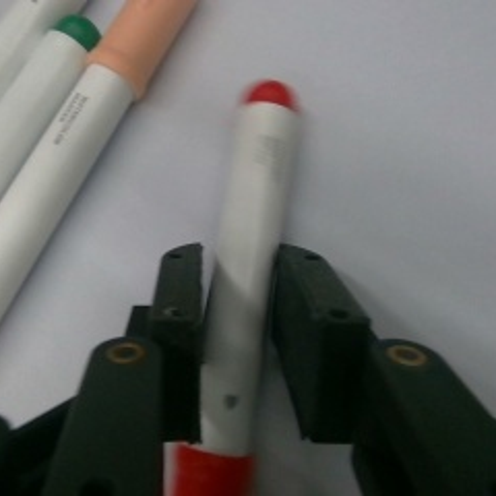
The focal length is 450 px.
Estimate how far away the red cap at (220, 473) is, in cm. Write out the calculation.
Real size ≈ 1.4 cm
Edges: (176, 469), (250, 477)
Apparent size = √((250 − 176)² + (477 − 469)²) = 74 px
Depth = focal length × real size / apparent size = 450 × 1.4 / 74 = 8.5 cm
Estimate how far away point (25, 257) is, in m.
0.110
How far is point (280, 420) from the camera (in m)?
0.106
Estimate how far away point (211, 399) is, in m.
0.083
